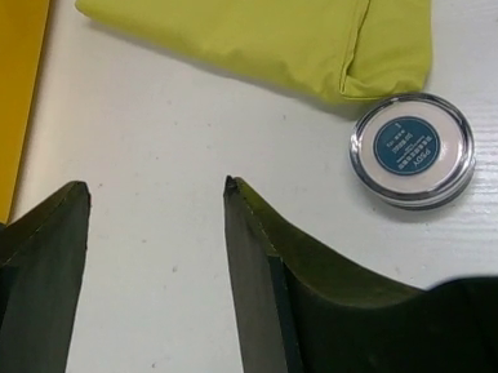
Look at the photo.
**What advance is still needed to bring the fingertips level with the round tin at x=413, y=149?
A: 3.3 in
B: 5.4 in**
A

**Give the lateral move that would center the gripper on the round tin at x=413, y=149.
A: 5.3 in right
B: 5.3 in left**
A

